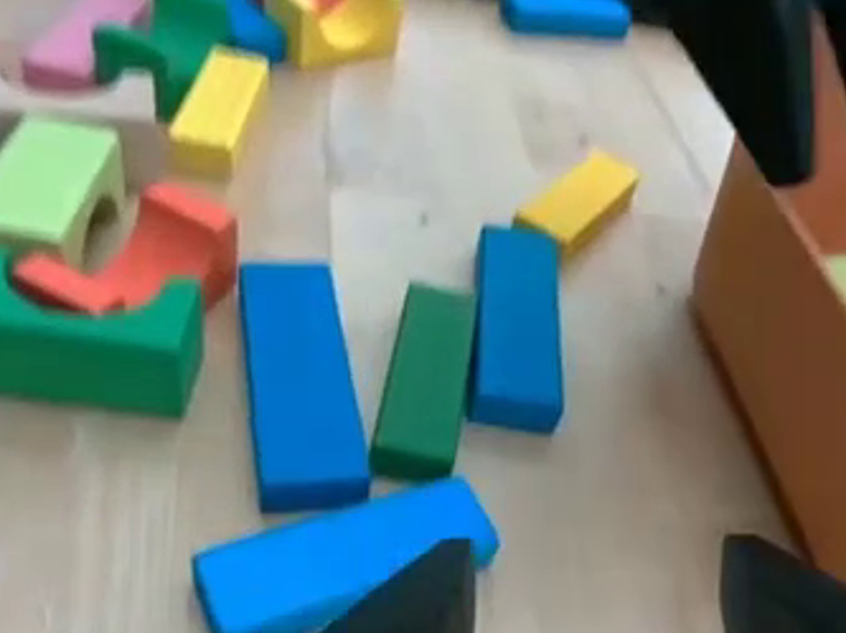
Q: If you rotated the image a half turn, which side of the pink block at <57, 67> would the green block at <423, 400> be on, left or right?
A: Left.
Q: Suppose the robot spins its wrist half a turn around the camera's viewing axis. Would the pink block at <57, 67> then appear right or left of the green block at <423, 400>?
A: Right.
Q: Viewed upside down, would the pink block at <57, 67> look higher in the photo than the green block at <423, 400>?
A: No.
